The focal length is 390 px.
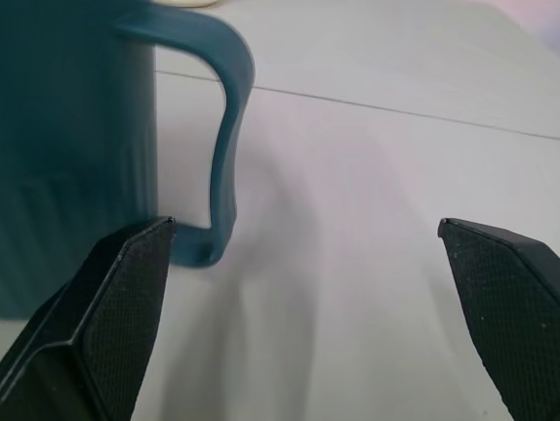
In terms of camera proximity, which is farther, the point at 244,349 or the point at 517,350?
the point at 244,349

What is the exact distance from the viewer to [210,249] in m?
0.14

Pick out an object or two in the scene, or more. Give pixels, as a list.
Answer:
- handle (230,124)

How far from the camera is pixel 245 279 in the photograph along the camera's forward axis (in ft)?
0.46

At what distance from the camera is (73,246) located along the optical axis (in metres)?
0.10

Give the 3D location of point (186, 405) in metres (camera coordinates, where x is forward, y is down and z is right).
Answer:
(0.106, 0.054, -0.026)

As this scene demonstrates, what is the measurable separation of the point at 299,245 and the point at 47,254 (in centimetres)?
9.1

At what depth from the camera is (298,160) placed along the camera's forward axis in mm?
199

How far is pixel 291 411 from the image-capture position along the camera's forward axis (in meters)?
0.11

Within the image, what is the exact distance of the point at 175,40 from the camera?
0.257 feet

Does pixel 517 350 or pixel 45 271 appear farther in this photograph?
pixel 45 271

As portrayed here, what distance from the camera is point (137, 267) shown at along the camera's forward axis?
74 millimetres

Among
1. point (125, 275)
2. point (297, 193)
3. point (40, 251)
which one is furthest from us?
point (297, 193)

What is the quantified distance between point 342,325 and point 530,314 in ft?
0.24

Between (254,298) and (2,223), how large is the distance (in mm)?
79

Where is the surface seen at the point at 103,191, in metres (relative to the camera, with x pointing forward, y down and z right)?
(0.092, -0.005, -0.043)

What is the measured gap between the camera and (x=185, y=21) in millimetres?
83
